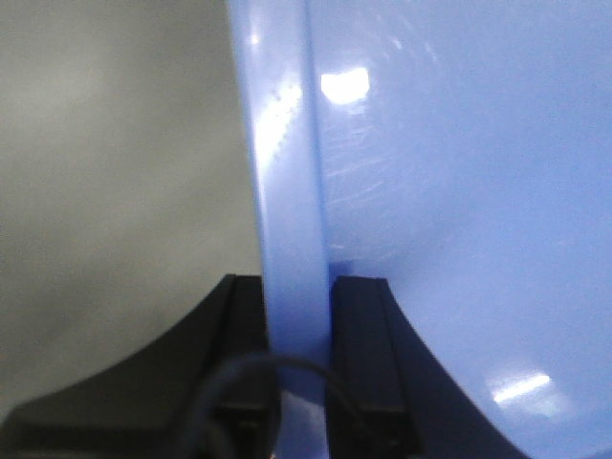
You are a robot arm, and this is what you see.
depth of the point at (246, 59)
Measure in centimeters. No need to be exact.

around 8 centimeters

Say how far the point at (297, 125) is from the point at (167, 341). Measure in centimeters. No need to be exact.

around 4 centimeters

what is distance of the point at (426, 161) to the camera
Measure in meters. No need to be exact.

around 0.13 meters

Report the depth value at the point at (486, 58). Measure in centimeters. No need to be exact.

around 13 centimeters

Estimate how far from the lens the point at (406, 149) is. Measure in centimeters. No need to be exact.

around 13 centimeters

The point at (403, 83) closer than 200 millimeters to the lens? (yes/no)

yes

